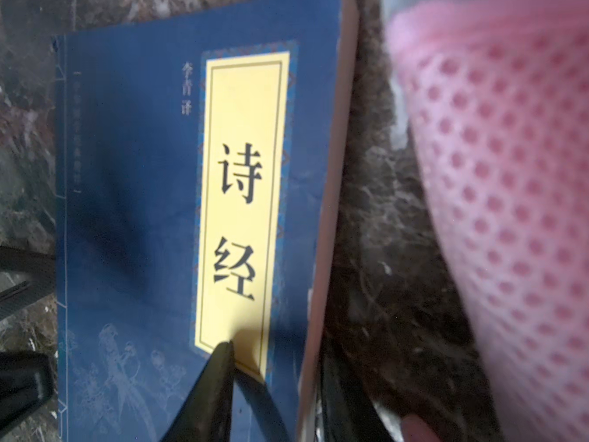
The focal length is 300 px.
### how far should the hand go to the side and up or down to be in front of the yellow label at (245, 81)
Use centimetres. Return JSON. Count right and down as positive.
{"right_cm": -0.8, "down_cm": -7.5}

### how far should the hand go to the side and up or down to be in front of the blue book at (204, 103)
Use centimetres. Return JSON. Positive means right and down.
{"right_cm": -2.1, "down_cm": -6.8}

